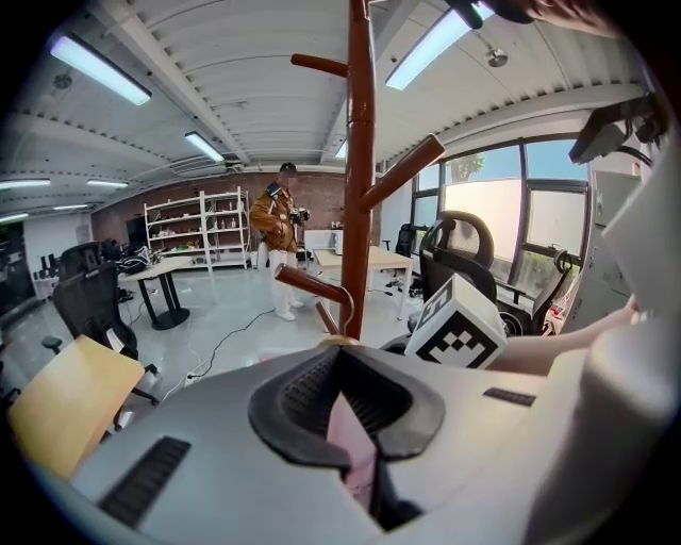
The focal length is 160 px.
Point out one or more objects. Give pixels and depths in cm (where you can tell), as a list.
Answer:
- brown jacket (280, 246): 153.3 cm
- hook (352, 308)
- low peg (310, 284): 14.6 cm

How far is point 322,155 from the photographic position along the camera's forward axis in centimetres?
361.6

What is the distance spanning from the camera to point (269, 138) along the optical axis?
8.843ft

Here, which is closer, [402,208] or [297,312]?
[297,312]

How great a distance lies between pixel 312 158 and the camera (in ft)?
13.19

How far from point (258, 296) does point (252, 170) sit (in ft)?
10.90

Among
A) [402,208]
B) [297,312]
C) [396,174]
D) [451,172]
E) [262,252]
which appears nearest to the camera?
[396,174]

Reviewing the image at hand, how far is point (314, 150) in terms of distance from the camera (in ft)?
9.84

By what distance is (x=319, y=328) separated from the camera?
5.455 feet

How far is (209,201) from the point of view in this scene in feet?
10.91

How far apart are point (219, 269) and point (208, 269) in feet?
1.28

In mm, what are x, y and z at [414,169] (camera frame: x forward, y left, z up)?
(105, -56, 76)

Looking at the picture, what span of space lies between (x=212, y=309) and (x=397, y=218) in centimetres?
469.0

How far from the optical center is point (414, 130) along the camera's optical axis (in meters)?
2.36

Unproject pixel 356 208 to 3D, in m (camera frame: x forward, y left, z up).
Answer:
(0.157, -0.017, 0.063)

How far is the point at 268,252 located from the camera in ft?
5.21

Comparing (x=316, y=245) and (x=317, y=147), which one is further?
(x=317, y=147)

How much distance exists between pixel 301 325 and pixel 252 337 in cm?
53.3
